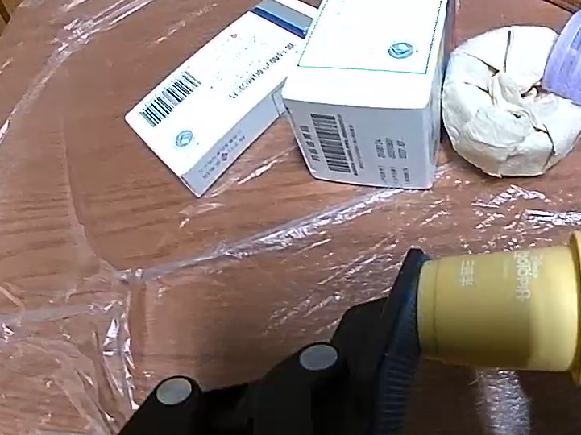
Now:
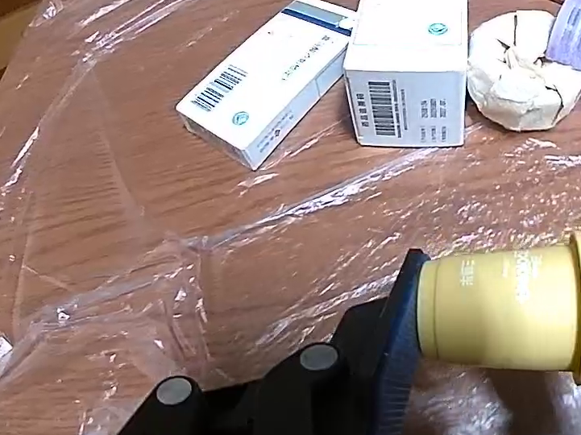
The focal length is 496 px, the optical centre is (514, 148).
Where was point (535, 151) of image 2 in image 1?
[517, 202]
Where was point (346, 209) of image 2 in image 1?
[288, 256]
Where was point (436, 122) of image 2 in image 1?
[396, 163]
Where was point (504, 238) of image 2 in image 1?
hidden
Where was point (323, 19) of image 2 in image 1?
[292, 23]
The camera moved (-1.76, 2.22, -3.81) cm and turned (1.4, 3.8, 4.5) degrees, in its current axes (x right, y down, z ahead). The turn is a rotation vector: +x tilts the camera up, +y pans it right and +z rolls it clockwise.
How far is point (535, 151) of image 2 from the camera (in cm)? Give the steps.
Match in image 1: (517, 202)
Lens distortion: small
Corrected for the turn = (517, 202) rotated by (-1.4, -3.8, -4.5) degrees = (489, 215)
Disparity in y = 215 - 151 = 64 px
Pixels from centre = 215 - 148 = 67 px
Depth = (focal length × move down - pixels from centre × move ahead) / disparity = (496 × 2.22 - 67 × (-3.81)) / 64 = (1101.12 - (-255.27)) / 64 = 1356.39 / 64 = 21.2 cm
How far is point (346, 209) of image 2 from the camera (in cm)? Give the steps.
Match in image 1: (288, 256)
Lens distortion: too large to triangulate
Depth by eye ≈ 18.2 cm
